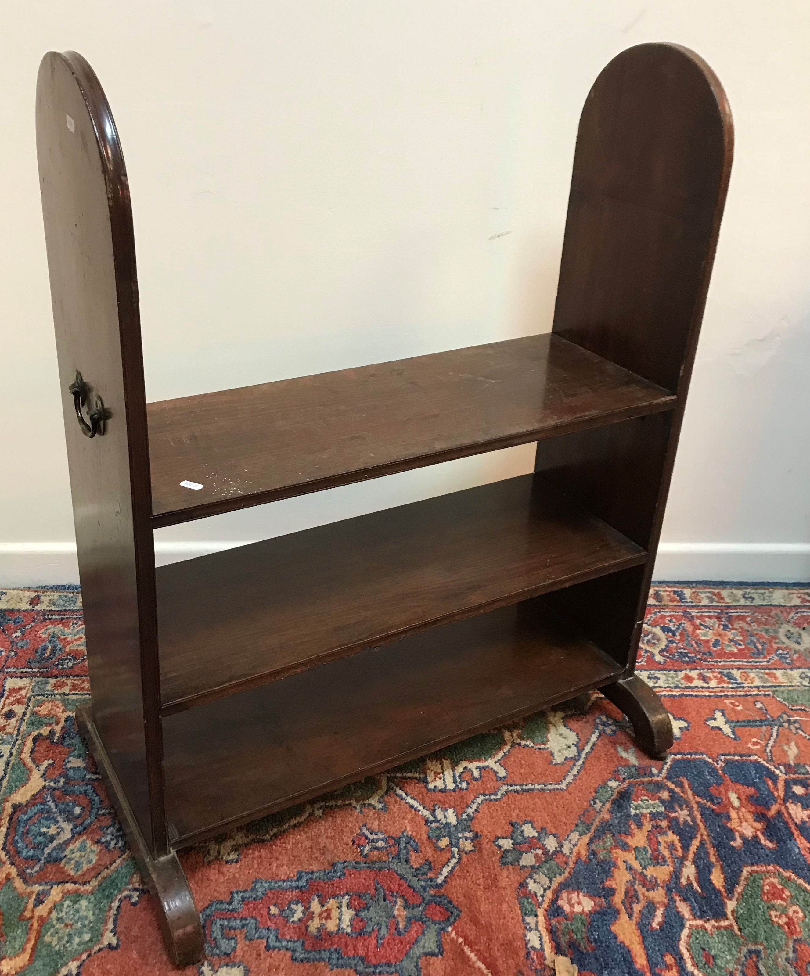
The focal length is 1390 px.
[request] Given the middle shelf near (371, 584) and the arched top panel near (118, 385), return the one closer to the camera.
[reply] the arched top panel
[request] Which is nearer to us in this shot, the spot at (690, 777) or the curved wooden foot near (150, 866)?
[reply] the curved wooden foot near (150, 866)
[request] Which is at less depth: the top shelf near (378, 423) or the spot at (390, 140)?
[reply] the top shelf near (378, 423)
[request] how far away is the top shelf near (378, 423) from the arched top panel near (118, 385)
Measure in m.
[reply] around 0.35 m
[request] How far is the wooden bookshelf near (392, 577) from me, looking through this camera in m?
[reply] around 1.71 m
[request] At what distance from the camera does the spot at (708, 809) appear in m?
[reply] around 1.79 m
